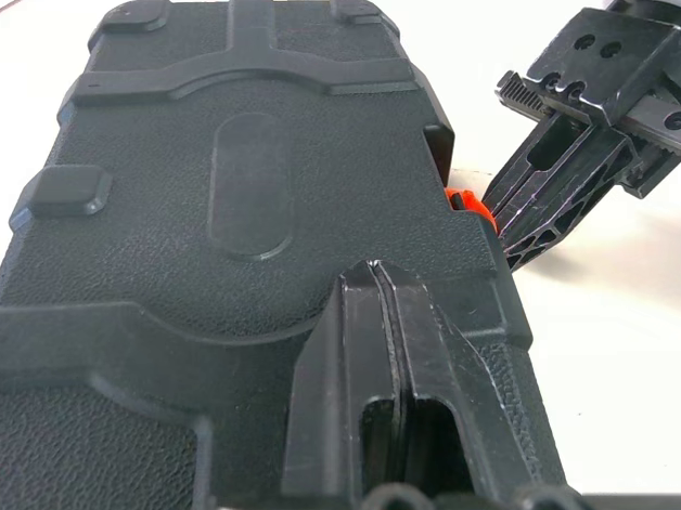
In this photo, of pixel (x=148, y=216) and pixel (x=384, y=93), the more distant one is pixel (x=384, y=93).
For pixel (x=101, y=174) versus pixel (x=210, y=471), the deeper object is pixel (x=101, y=174).
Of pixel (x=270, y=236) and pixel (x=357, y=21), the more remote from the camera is pixel (x=357, y=21).
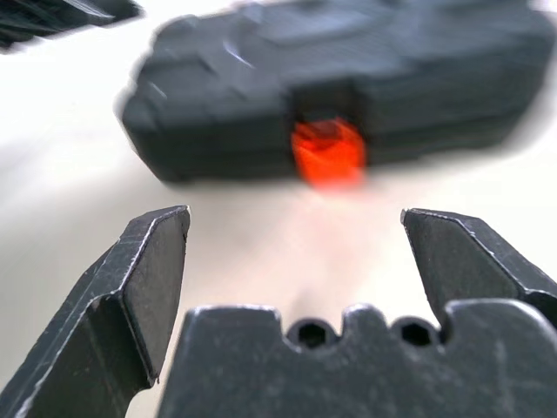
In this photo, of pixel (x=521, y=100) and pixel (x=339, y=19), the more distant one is pixel (x=339, y=19).
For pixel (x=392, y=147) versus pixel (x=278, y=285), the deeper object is pixel (x=392, y=147).
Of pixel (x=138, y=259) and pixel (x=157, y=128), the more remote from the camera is pixel (x=157, y=128).
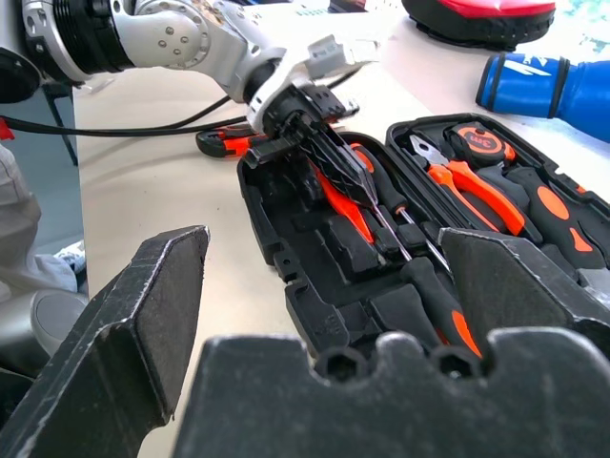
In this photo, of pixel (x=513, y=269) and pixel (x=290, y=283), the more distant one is pixel (x=290, y=283).
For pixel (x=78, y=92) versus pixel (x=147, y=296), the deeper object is pixel (x=78, y=92).
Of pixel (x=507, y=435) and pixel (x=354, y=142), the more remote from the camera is pixel (x=354, y=142).
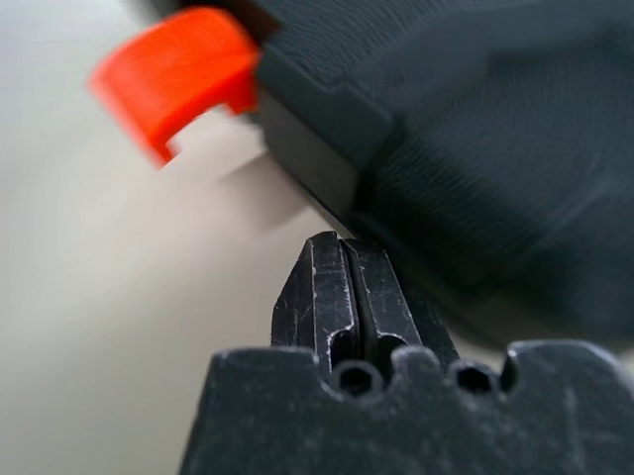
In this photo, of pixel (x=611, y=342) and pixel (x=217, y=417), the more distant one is pixel (x=611, y=342).
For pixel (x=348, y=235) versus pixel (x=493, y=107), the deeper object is pixel (x=348, y=235).
